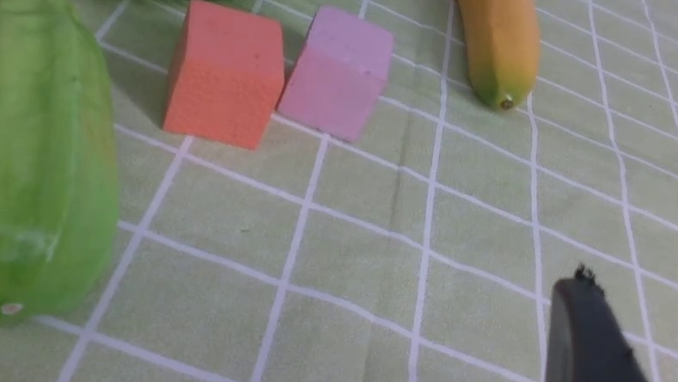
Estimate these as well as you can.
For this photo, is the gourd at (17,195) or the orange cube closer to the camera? The gourd.
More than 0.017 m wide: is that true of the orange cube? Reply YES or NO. YES.
